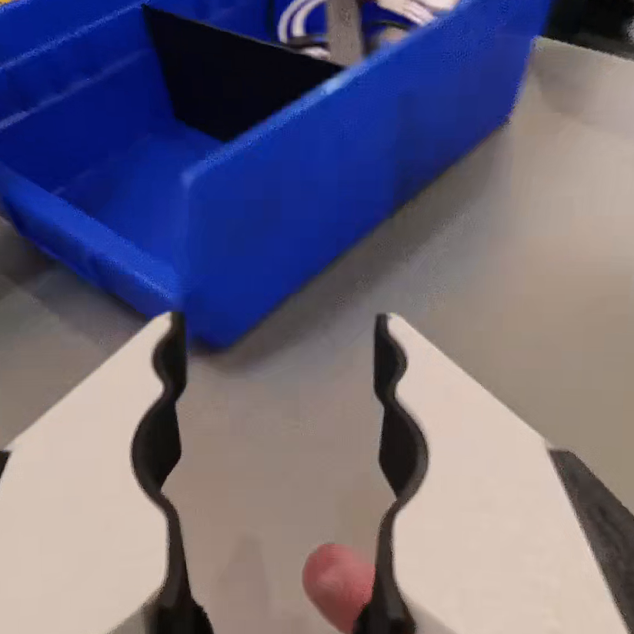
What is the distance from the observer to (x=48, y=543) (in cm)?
7.3

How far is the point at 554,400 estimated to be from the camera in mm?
264

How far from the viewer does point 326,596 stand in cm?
20.1

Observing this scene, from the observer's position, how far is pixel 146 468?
0.090 metres

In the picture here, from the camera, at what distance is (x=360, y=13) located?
0.411m

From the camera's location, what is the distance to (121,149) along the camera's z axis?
42.4 centimetres

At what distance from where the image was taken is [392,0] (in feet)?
1.402

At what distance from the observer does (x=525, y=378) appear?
0.898 feet
